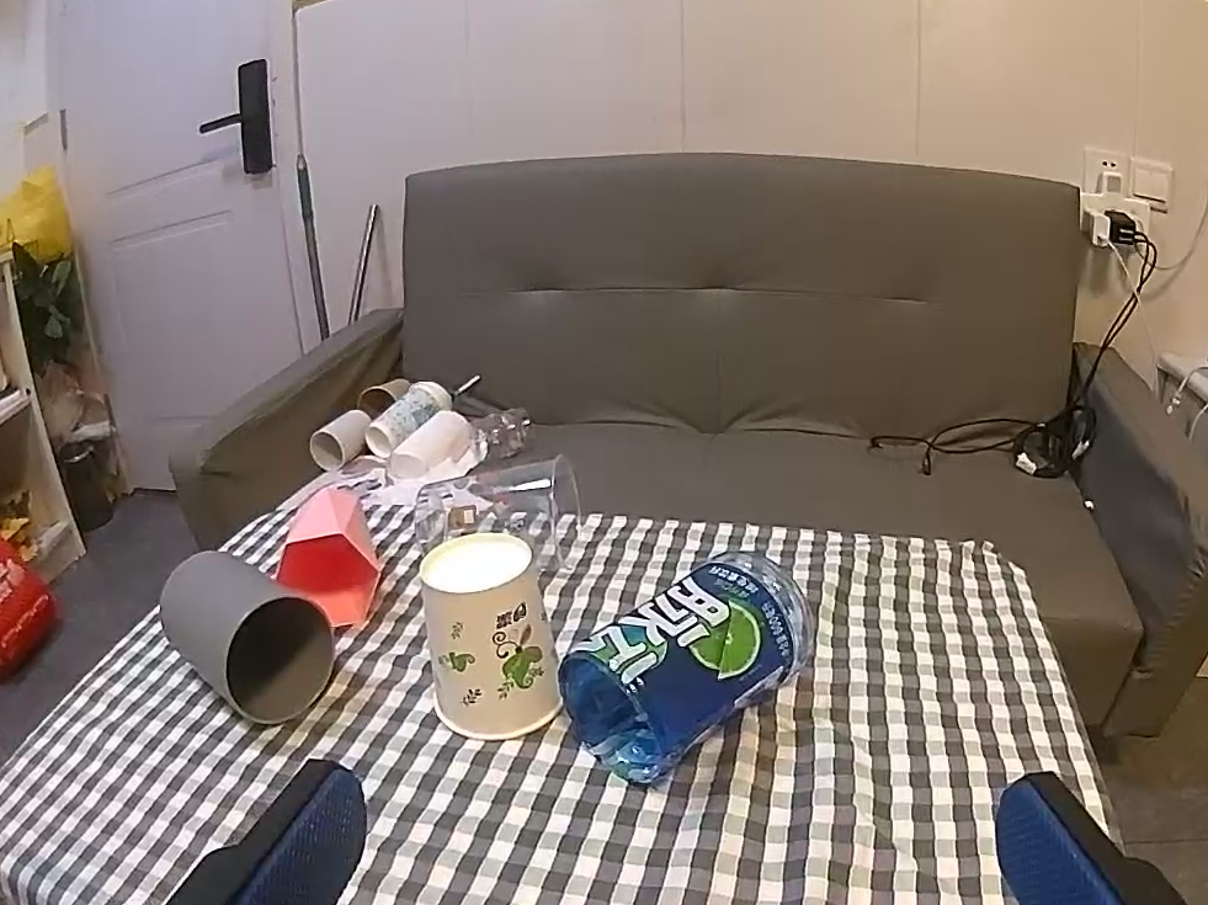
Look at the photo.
Operator: If the grey cup at (256, 644) and the white paper cup at (489, 638) were packed in a box in reverse order from how the photo shows them, which side would the grey cup at (256, 644) be on, left or right?
Robot: Right
Operator: Which is nearer the left edge of the frame, the grey cup at (256, 644) or the white paper cup at (489, 638)?
Robot: The grey cup
